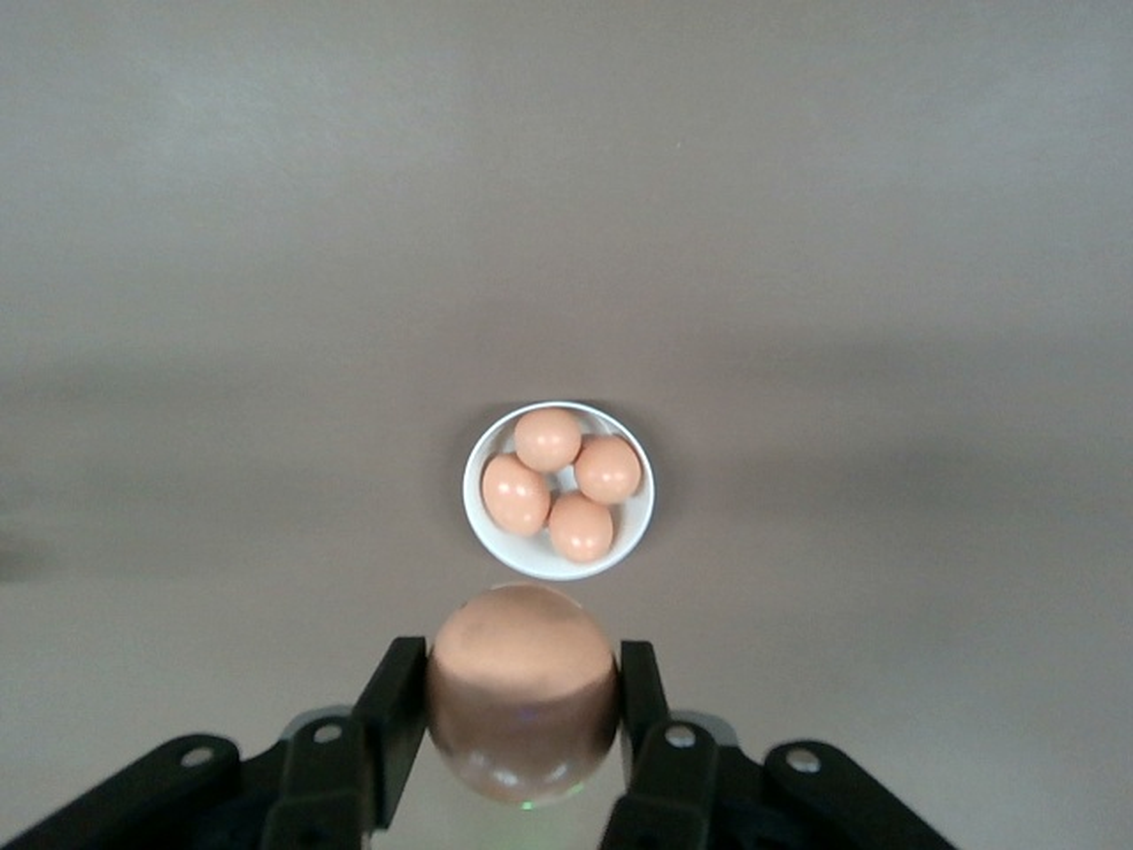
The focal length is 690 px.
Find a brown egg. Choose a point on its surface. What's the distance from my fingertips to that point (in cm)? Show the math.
Where the fingertips would meet: pixel (525, 677), depth ≈ 16.4 cm
Brown egg: pixel (523, 696), depth ≈ 14.6 cm
Forward = object depth − fingertip depth = 14.6 − 16.4 = -1.8 cm
Right of the fingertips ≈ 0.1 cm
Down from the fingertips ≈ -0.2 cm
Distance = √(forward² + right² + down²) = √((-1.8)² + 0.1² + (-0.2)²) = 1.8 cm
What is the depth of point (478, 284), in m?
0.438
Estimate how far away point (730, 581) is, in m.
0.500
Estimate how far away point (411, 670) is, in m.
0.144
